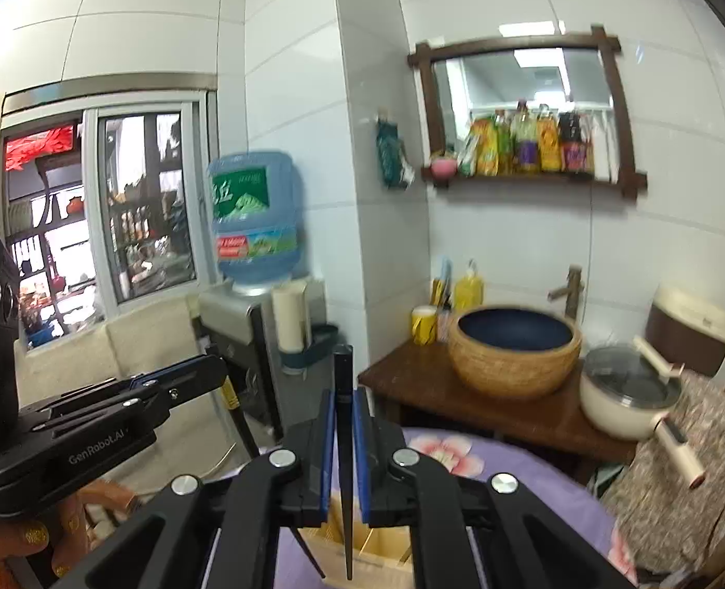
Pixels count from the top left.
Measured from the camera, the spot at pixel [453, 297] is 109 centimetres away.
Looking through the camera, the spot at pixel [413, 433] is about 62 centimetres away.
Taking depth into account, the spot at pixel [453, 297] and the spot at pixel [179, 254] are 99 centimetres apart.
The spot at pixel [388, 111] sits 89 centimetres from the camera.
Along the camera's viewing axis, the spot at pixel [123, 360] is 78 centimetres out.
